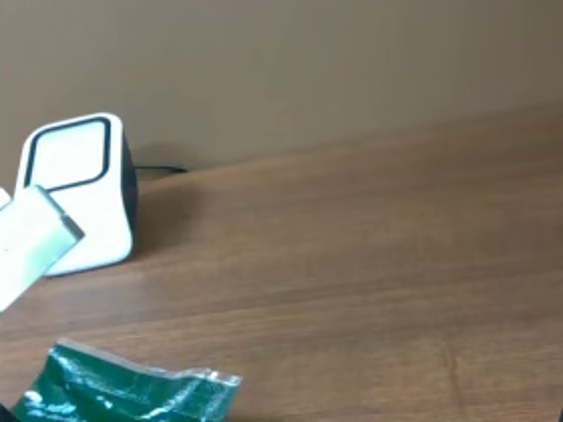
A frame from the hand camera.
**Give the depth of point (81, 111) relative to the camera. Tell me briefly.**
60.6 cm or so.

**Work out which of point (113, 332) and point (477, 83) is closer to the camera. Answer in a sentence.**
Pretty sure it's point (113, 332).

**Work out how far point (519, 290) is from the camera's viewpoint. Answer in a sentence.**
That's 39.3 cm.

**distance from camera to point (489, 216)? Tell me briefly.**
Approximately 46.8 cm.

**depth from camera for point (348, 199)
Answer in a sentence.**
I'd say 52.7 cm.

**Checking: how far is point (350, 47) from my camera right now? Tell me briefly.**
Somewhere near 58.1 cm.

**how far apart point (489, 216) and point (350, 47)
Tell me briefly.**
About 20.5 cm.

